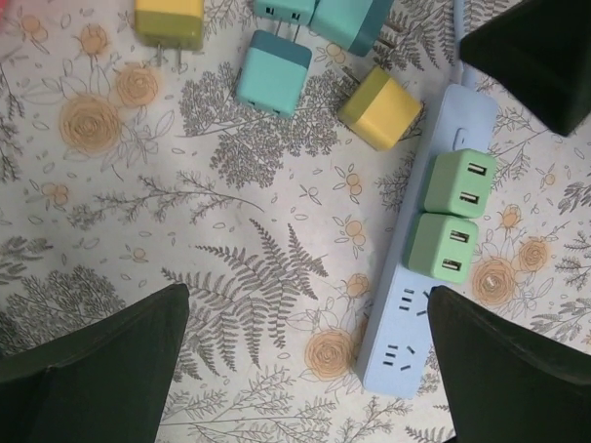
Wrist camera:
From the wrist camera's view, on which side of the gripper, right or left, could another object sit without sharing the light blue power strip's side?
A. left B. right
A
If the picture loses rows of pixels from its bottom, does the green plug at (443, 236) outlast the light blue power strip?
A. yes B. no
B
